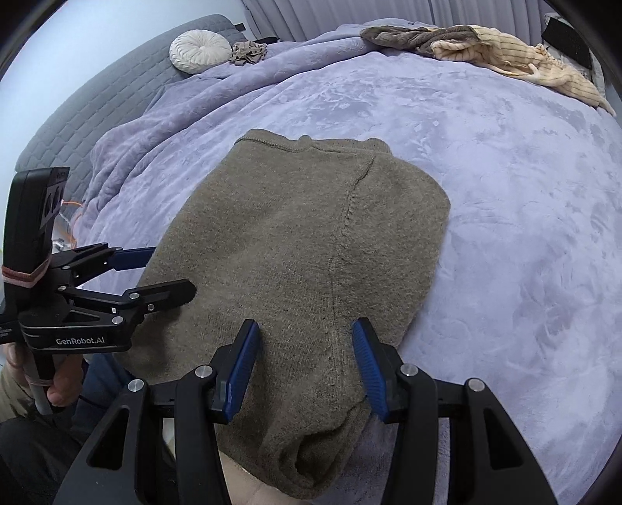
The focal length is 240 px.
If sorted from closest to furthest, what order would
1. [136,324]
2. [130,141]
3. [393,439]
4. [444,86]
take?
[393,439] < [136,324] < [444,86] < [130,141]

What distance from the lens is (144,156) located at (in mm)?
479

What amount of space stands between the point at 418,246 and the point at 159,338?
18.7 cm

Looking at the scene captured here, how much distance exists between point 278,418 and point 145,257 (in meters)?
0.189

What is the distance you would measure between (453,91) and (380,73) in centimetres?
16.5

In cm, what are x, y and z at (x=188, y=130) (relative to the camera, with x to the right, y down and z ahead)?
(-27.8, -32.3, 45.6)

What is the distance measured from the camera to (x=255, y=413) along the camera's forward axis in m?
0.112

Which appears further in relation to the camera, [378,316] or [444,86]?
[444,86]

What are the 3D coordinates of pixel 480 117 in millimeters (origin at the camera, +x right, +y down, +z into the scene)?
(245, -206, 216)

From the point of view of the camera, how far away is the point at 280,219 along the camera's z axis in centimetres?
16.9

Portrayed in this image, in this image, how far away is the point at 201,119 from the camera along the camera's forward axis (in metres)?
0.483

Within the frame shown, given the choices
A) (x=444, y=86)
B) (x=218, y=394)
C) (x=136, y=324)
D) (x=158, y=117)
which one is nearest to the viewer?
(x=218, y=394)

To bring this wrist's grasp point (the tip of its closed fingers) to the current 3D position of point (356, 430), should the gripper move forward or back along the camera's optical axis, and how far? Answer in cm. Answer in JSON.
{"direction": "back", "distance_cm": 2.9}

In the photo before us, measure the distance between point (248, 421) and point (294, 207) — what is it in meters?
0.144

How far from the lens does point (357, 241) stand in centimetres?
13.5

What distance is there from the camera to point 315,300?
131mm

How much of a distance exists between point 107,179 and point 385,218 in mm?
736

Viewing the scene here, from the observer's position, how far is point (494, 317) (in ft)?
0.370

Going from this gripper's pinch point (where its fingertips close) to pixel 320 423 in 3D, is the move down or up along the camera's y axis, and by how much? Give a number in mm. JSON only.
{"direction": "down", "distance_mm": 42}

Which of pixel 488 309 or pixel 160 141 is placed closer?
pixel 488 309

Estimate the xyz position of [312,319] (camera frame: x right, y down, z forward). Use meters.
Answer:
(0.004, 0.029, 0.128)

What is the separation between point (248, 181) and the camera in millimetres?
198

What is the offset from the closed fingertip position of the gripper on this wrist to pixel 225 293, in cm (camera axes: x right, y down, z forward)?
(-5.4, -1.8, 2.3)

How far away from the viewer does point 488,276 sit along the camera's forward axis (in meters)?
0.126

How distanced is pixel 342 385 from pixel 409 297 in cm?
6.0

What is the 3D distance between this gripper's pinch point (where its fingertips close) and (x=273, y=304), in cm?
2.5

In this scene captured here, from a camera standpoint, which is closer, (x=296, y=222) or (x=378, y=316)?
(x=378, y=316)
